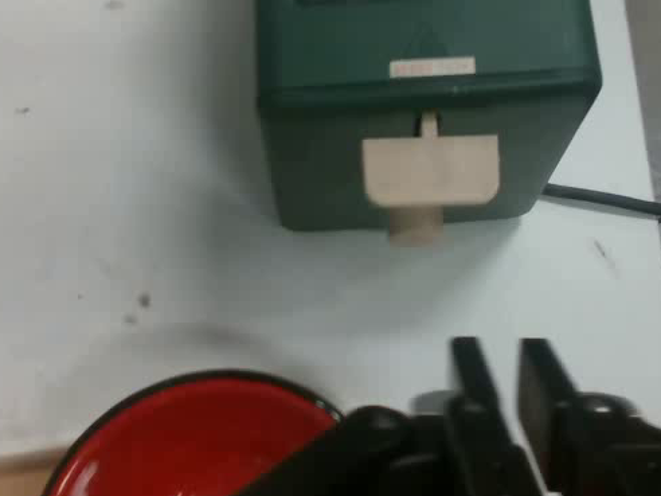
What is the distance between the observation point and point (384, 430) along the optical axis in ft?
0.437

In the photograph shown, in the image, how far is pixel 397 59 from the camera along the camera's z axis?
28.8cm

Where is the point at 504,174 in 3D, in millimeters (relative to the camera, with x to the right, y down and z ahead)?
(78, -33, 362)

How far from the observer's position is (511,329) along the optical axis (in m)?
0.420

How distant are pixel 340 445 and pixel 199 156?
0.342m

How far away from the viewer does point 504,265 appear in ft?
1.409

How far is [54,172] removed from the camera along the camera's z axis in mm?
453

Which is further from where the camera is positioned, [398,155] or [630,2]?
[630,2]

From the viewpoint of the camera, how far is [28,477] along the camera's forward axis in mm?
405

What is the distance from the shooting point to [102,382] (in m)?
0.421

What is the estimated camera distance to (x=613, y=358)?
0.415 metres

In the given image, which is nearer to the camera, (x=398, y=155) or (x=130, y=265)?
(x=398, y=155)

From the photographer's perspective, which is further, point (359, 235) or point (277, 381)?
point (359, 235)

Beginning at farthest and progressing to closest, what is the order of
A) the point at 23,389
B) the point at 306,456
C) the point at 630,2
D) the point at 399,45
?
the point at 630,2
the point at 23,389
the point at 399,45
the point at 306,456

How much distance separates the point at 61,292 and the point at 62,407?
0.060m

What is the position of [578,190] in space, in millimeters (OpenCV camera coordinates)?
(134, -31, 433)

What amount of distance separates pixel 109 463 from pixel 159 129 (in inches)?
7.36

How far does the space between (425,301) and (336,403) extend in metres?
0.070

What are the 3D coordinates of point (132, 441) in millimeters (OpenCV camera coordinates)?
(-85, 84, 359)

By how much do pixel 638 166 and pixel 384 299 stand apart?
159mm

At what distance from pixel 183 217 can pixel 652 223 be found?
25.3 cm

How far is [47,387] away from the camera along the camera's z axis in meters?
0.421

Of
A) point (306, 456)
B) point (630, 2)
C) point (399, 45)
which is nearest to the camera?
point (306, 456)
